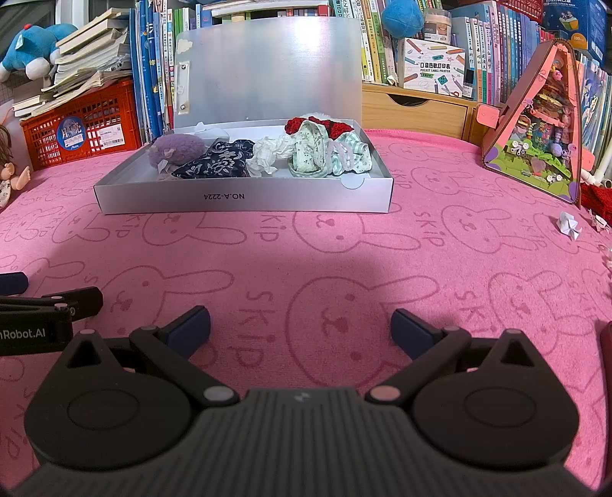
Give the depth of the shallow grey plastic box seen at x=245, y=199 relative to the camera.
24.6 cm
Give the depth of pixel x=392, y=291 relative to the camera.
17.9 cm
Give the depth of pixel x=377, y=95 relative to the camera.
42.5 cm
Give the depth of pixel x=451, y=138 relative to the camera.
43.1 cm
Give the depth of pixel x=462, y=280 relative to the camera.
18.4 cm
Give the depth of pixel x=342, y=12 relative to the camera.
37.5 cm
